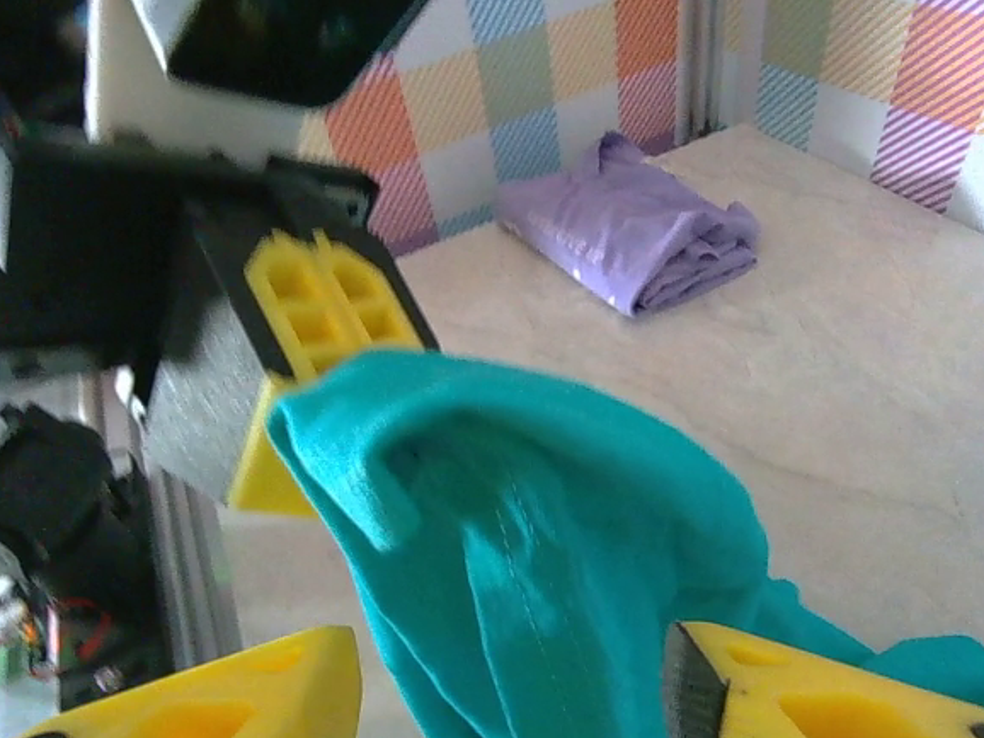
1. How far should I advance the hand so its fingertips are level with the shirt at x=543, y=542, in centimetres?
Approx. 2.2 centimetres
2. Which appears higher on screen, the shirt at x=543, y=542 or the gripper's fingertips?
The shirt at x=543, y=542
